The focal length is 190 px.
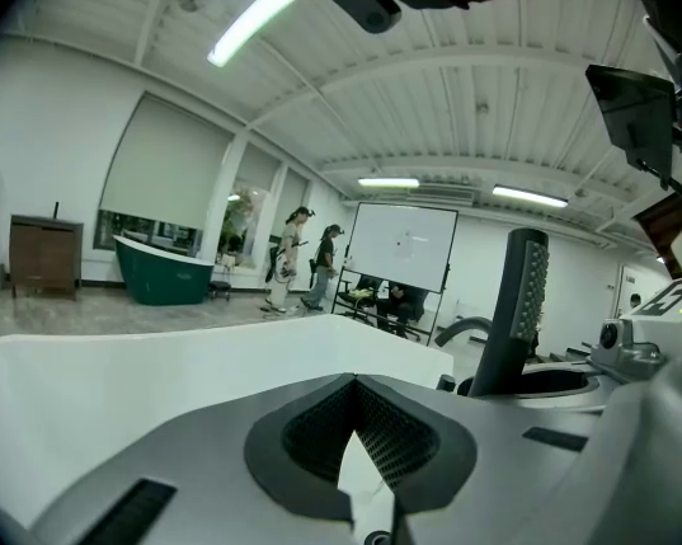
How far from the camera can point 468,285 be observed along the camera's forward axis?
330.3cm

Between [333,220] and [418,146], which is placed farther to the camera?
[333,220]

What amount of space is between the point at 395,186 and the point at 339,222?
65.03 inches

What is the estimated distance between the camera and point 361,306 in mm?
2824

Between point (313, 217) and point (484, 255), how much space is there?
3651mm

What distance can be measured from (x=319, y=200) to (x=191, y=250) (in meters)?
2.755

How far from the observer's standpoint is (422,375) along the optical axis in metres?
0.829

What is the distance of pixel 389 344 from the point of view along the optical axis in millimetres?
937

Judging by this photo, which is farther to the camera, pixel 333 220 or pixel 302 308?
pixel 333 220

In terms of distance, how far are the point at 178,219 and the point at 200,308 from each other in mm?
1358

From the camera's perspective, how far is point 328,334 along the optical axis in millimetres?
1023

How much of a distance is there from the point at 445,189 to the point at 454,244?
3.601 ft

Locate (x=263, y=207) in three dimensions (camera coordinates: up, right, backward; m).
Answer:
(1.176, -1.402, -3.276)

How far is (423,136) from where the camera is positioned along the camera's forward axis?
2.171 metres

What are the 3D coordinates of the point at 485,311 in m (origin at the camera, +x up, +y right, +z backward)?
(-0.743, 2.784, -3.081)

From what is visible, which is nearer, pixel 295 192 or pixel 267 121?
pixel 267 121

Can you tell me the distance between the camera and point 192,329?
4.843ft

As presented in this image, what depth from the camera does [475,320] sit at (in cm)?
28.5

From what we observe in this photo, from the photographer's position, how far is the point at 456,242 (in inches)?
136.26

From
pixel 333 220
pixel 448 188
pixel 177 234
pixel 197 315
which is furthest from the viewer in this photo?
pixel 333 220

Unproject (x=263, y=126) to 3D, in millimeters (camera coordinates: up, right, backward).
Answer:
(2296, -1231, -2513)

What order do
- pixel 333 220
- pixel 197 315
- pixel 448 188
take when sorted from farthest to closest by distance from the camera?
1. pixel 333 220
2. pixel 448 188
3. pixel 197 315

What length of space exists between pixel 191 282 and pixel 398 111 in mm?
3159
